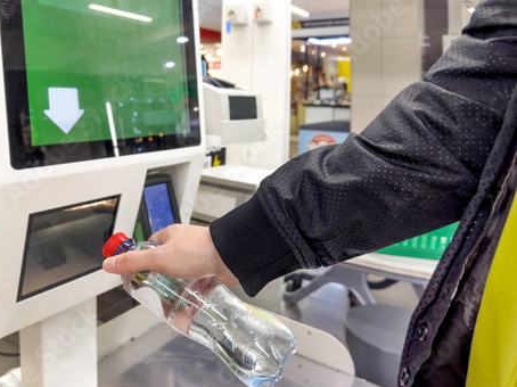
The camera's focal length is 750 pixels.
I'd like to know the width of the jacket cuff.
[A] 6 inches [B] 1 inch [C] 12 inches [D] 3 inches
D

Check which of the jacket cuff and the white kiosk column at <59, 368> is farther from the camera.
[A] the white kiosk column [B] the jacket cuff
A

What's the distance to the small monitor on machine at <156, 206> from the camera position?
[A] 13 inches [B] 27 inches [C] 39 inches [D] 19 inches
C

